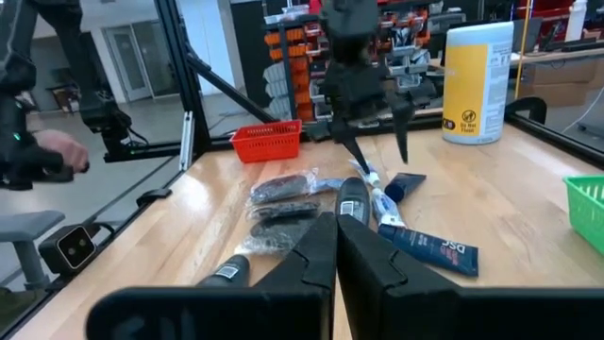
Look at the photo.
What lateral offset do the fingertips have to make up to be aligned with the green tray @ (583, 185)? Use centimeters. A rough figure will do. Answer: About 29 centimetres right.
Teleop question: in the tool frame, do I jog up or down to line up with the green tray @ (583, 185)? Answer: Move down.
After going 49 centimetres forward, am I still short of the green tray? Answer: no
